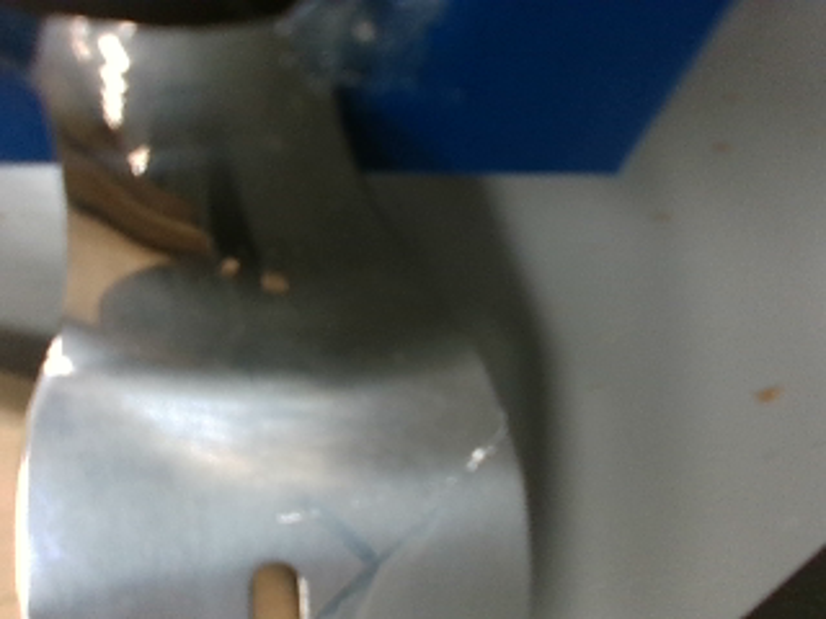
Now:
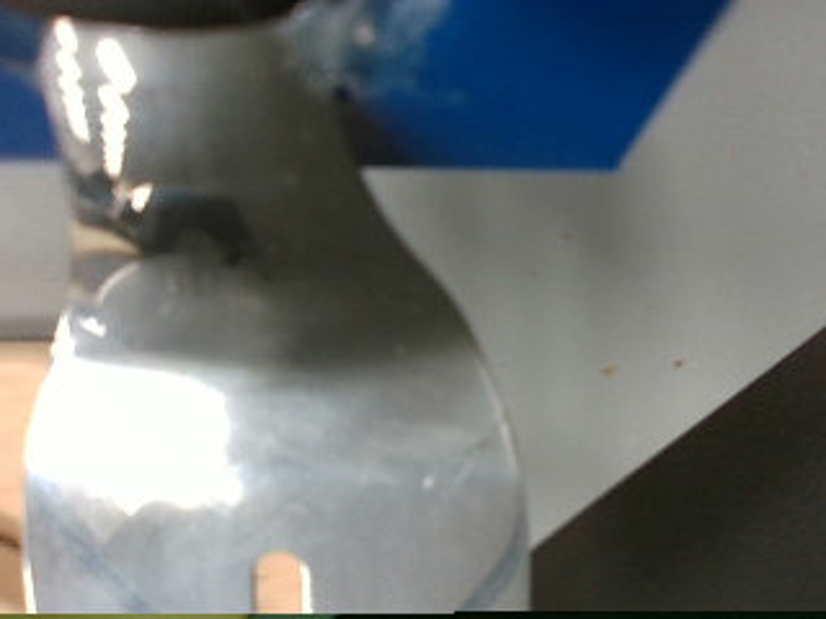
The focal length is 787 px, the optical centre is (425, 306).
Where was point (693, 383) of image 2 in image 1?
out of view
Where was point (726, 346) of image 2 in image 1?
out of view
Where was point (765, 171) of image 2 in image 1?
out of view
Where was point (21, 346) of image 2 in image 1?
out of view
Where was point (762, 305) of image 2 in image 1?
out of view
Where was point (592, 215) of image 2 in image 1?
[736, 79]
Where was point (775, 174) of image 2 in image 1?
out of view
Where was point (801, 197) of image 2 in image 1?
out of view
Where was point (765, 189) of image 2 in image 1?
out of view
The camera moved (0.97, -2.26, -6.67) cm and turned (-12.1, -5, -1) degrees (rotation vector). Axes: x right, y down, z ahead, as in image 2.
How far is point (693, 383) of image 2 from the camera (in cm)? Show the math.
In image 1: out of view, so can't triangulate
Depth ≈ 15.9 cm
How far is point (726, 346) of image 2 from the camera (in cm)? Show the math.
In image 1: out of view, so can't triangulate
Depth ≈ 15.5 cm
